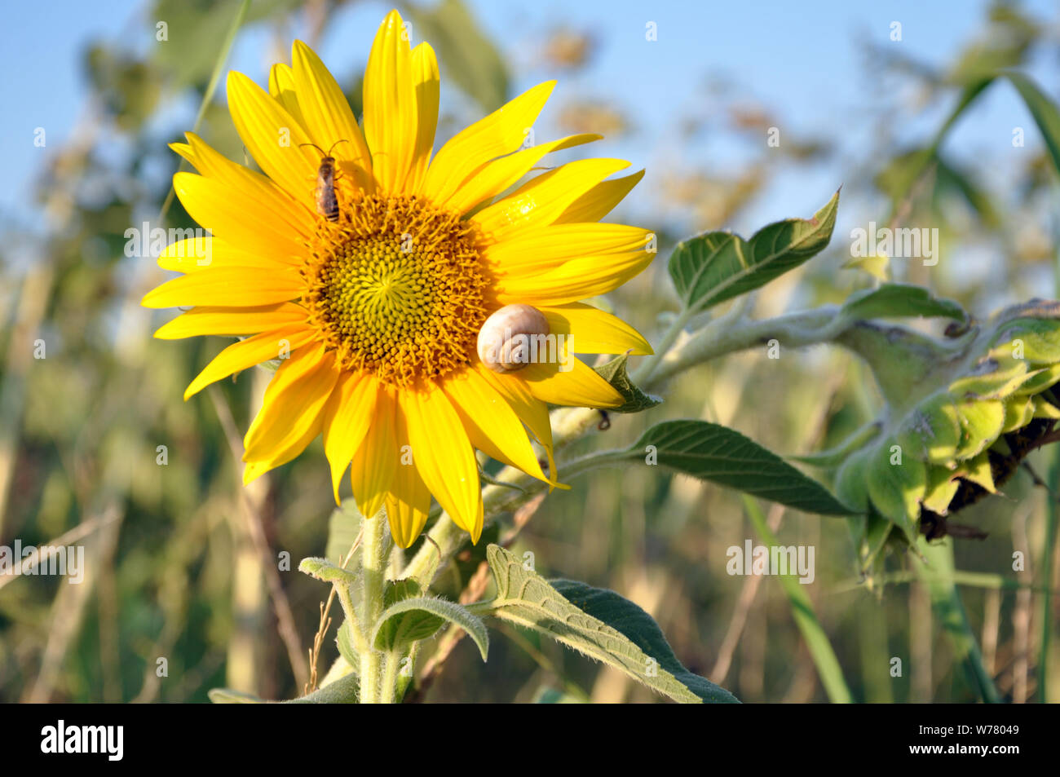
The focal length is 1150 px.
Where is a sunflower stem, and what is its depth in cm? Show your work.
Location: (371, 607)
Edge pixels: (371, 702), (377, 515)
Span in pixels = sqrt((377 - 371)^2 + (702 - 515)^2) = 187 px
Physical span ≈ 3.9 cm
Depth = focal length * physical span / span in pixels = 1150 * 3.9 / 187 = 24.0 cm
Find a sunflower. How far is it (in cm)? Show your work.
Location: (398, 278)
Edge pixels: (228, 99), (554, 469)
Span in pixels = sqrt((554 - 228)^2 + (469 - 99)^2) = 493 px
Physical span ≈ 10.6 cm
Depth = focal length * physical span / span in pixels = 1150 * 10.6 / 493 = 24.7 cm
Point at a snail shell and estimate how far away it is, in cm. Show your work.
Location: (510, 337)
Edge pixels: (486, 364), (536, 307)
Span in pixels = sqrt((536 - 486)^2 + (364 - 307)^2) = 76 px
Physical span ≈ 1.5 cm
Depth = focal length * physical span / span in pixels = 1150 * 1.5 / 76 = 22.7 cm
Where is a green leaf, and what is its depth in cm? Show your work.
Location: (594, 628)
Edge pixels: (487, 555), (735, 699)
Span in pixels = sqrt((735 - 487)^2 + (699 - 555)^2) = 287 px
Physical span ≈ 5.8 cm
Depth = focal length * physical span / span in pixels = 1150 * 5.8 / 287 = 23.2 cm
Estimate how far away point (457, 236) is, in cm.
25.3
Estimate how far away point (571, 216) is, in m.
0.246
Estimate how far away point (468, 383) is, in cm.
25.1
